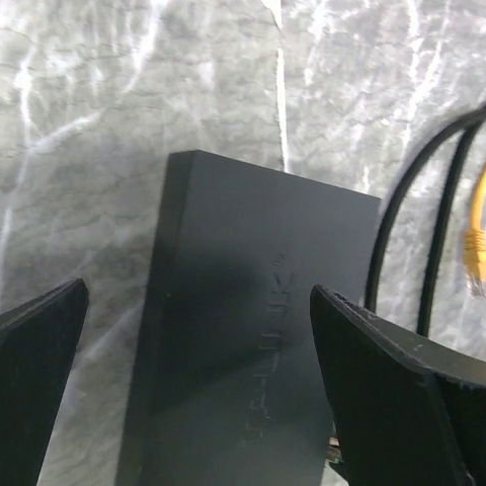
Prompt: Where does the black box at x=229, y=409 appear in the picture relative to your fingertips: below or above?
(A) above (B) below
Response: (B) below

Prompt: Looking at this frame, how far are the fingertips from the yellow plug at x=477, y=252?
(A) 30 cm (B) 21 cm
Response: (B) 21 cm

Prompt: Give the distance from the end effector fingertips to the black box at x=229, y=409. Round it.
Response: 5 cm.

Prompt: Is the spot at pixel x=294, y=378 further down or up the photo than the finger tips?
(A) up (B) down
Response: (B) down

